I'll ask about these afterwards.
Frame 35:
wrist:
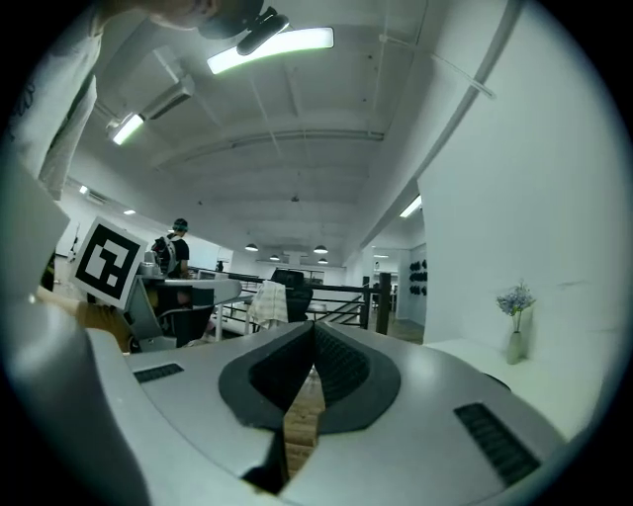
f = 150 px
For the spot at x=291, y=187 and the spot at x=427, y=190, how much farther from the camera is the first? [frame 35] around 2.71 m
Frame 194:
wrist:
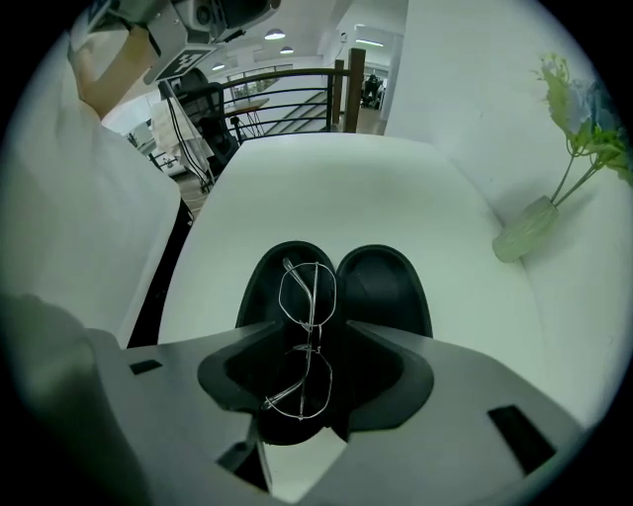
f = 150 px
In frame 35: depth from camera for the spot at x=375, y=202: around 2.57 m
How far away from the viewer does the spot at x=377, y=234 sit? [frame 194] around 0.18 m
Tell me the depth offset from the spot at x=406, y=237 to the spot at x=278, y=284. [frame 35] around -2.91 m
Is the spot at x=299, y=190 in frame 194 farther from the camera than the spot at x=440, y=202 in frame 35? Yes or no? no
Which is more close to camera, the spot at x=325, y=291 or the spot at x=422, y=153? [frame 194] the spot at x=325, y=291
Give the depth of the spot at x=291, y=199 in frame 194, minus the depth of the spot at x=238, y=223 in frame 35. -5.15 m
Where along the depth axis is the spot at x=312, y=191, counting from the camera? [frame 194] around 0.22 m
